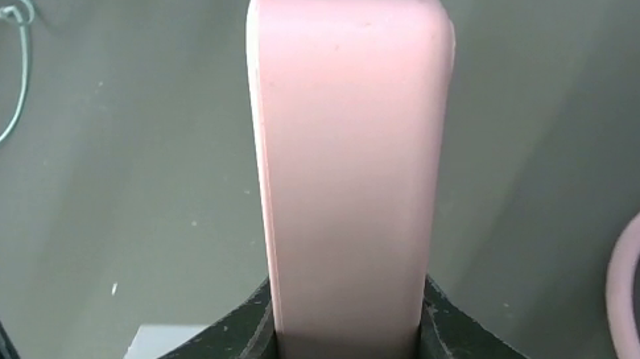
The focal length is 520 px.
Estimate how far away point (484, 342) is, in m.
0.090
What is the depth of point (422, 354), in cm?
10.1
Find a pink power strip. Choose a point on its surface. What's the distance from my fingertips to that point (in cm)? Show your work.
Where the fingertips would meet: at (352, 274), depth ≈ 14.9 cm
Pink power strip: at (349, 44), depth ≈ 6.7 cm
Forward = object depth - fingertip depth = 6.7 - 14.9 = -8.2 cm
Right of the fingertips ≈ 0.2 cm
Down from the fingertips ≈ -4.1 cm
Total distance = √(forward² + right² + down²) = √((-8.2)² + 0.2² + (-4.1)²) = 9.2 cm
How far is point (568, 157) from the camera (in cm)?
17.6
